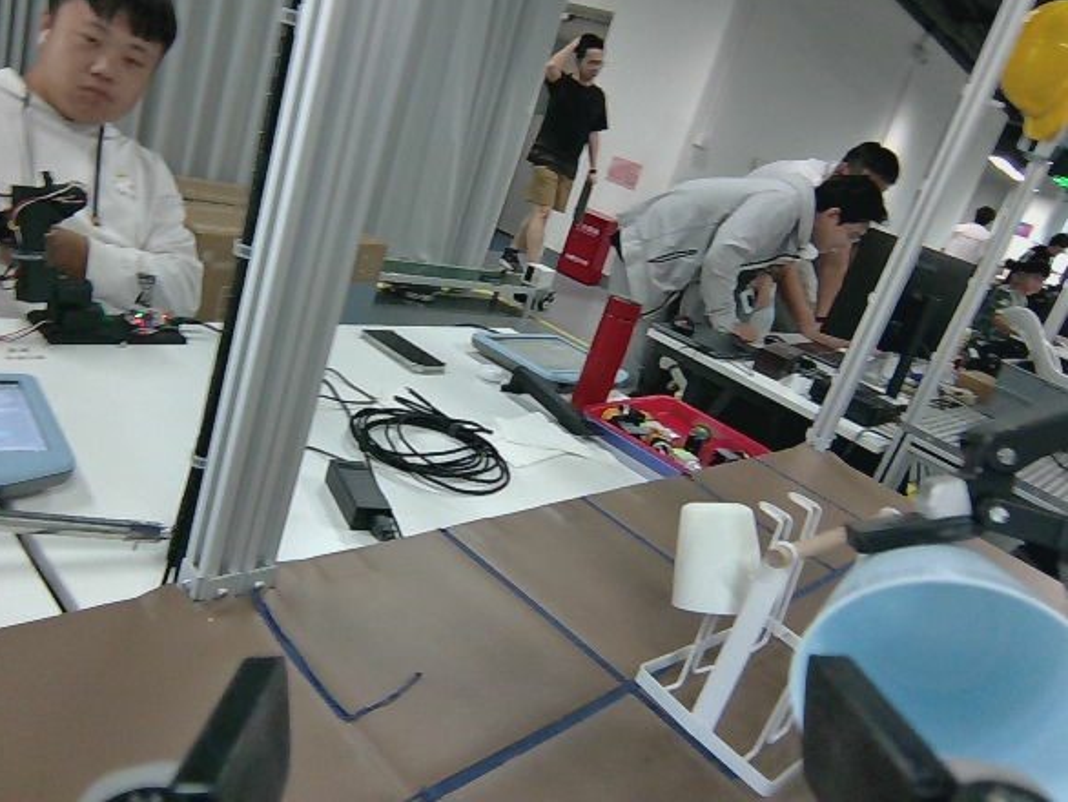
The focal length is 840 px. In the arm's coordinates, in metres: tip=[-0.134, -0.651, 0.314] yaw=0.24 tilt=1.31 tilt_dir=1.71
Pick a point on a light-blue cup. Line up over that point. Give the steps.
Light-blue cup: at (955, 642)
Going straight down, the gripper lands: below the picture
Gap right in the picture ~ 0.207 m
Gap up in the picture ~ 0.146 m
Picture right, in the arm's axes = (cos(yaw), sin(yaw)) = (cos(0.24), sin(0.24)) = (0.971, 0.238)
Picture up, in the arm's axes = (-sin(yaw), cos(yaw)) = (-0.238, 0.971)
Move = gap right * picture right + gap up * picture up = 0.207 * (0.971, 0.238) + 0.146 * (-0.238, 0.971) = (0.166, 0.191) m
Target = tip + move = (-0.134, -0.651) + (0.166, 0.191) = (0.032, -0.460) m
Distance to move = sqrt(0.166**2 + 0.191**2) = 0.253 m
Lined up to begin with (within 0.02 m)? 0.253 >= 0.02, so no
